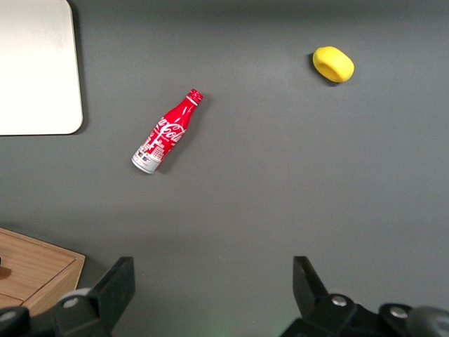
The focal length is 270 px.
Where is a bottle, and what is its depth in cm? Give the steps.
Pixel: (172, 126)
Endpoints: (140, 168), (198, 91)
Size in pixels = sqrt((198 - 140)^2 + (168 - 91)^2) = 96 px
Actual size ≈ 18.8 cm
Depth = focal length * actual size / size in pixels = 270 * 18.8 / 96 = 52.9 cm
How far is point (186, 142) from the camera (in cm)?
57.2
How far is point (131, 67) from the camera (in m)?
0.547
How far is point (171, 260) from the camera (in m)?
0.611
